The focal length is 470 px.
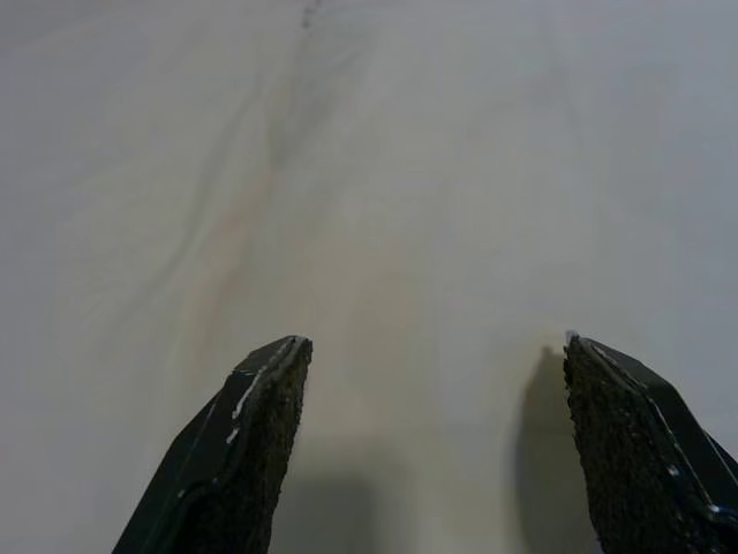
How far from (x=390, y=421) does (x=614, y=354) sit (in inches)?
2.12

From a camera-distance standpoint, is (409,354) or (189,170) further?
(189,170)

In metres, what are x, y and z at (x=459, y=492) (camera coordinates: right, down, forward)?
(0.020, 0.050, 0.108)

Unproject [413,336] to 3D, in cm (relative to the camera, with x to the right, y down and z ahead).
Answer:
(1.1, 1.6, 12.6)

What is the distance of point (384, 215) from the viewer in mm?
153

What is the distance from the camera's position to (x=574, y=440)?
0.355 feet

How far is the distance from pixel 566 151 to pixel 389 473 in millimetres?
113

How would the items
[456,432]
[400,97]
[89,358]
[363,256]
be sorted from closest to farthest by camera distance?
[456,432] → [363,256] → [400,97] → [89,358]

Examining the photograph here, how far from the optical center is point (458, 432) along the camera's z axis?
11.4 centimetres

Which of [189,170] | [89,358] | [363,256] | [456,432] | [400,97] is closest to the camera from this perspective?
[456,432]

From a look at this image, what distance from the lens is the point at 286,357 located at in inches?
3.98

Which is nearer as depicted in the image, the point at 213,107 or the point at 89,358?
the point at 89,358

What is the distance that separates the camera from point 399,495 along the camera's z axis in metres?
0.110

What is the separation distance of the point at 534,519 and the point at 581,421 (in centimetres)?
2.5

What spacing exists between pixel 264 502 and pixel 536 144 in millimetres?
134

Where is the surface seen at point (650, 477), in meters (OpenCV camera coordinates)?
(0.044, 0.031, 0.074)

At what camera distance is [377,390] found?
12.1 centimetres

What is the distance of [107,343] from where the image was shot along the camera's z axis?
28.1 centimetres

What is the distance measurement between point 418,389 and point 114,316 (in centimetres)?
24.5

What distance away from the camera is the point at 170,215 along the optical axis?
0.350 metres

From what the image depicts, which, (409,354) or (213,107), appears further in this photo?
(213,107)

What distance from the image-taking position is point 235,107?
40.3 cm

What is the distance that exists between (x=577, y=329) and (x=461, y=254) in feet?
0.122
